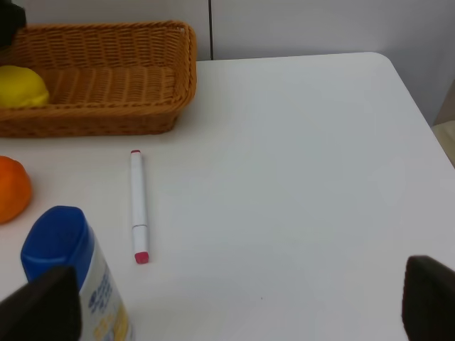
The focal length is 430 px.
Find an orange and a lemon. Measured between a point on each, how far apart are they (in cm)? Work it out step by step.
Orange: at (16, 191), depth: about 43.8 cm
Lemon: at (23, 88), depth: about 52.2 cm
Difference across the image: about 12.4 cm
Depth difference = 52.2 - 43.8 = 8.4 cm
Straight-line distance = sqrt(difference across the image^2 + depth difference^2) = sqrt(12.4^2 + 8.4^2) = 15.0 cm
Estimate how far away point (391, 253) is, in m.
0.427
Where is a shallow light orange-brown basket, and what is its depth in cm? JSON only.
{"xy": [117, 78], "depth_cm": 62.2}
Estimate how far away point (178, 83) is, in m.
0.583
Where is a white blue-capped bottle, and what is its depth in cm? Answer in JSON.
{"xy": [60, 238], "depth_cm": 25.0}
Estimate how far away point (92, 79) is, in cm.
61.9
